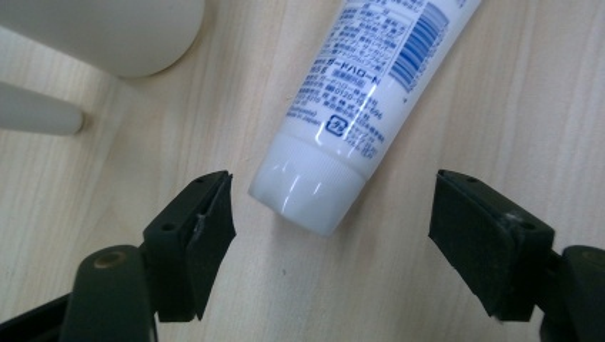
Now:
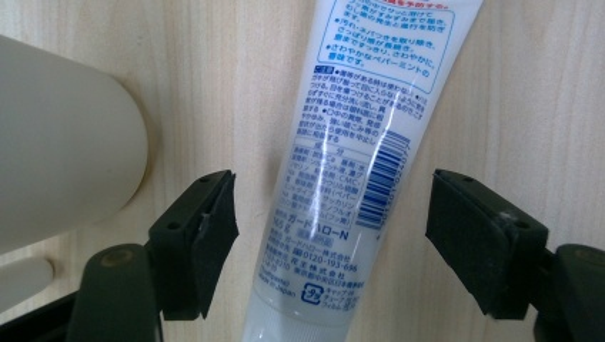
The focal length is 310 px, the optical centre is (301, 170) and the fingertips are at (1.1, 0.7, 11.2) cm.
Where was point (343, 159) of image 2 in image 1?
[387, 18]
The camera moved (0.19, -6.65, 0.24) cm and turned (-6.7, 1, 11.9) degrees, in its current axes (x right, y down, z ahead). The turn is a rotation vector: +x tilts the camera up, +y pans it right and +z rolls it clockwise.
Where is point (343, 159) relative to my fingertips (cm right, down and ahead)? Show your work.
In image 1: (387, 18)
Lens distortion: small
With the camera's turn undone = (387, 18) rotated by (6.7, -1, -11.9) degrees = (348, -44)
Disparity in y = -44 - 159 = -203 px
Pixels from centre = -44 - 170 = -214 px
Depth = (focal length * move down - pixels from centre * move ahead) / disparity = (310 * (-6.65) - (-214) * 0.24) / (-203) = (-2061.5 - (-51.36)) / (-203) = -2010.14 / (-203) = 9.9 cm
Right of the camera = (x - centre x) * depth / focal length = (343 - 301) * 9.9 / 310 = 1.3 cm
Down from the camera = (y - centre y) * depth / focal length = (159 - 170) * 9.9 / 310 = -0.4 cm
Offset = (right, down, depth) - fingertips = (1.3, -0.4, 9.9) - (1.1, 0.7, 11.2) = (0.2, -1.1, -1.3) cm
Would the fingertips close on that exact spot? maybe
